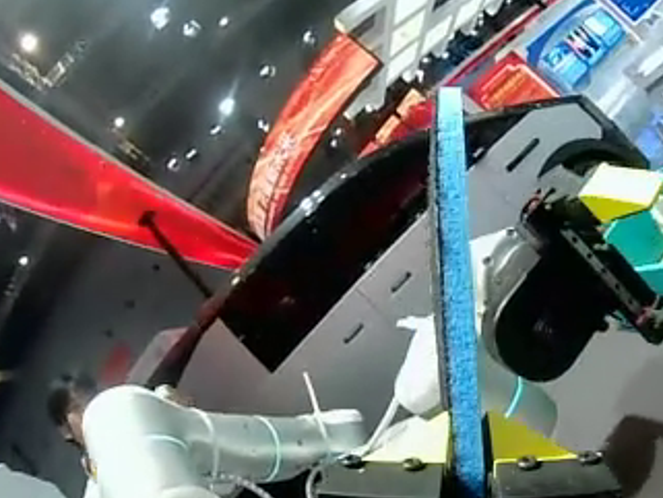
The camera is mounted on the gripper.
- the surface at column 635, row 1 camera distance: 5.1 meters.
- the surface at column 133, row 215 camera distance: 6.6 meters.
- the surface at column 131, row 129 camera distance: 6.1 meters.
- the surface at column 329, row 199 camera distance: 2.9 meters.
- the surface at column 104, row 203 camera distance: 5.9 meters.
- the surface at column 195, row 228 camera distance: 7.1 meters.
- depth at the surface at column 356, row 310: 2.7 meters.
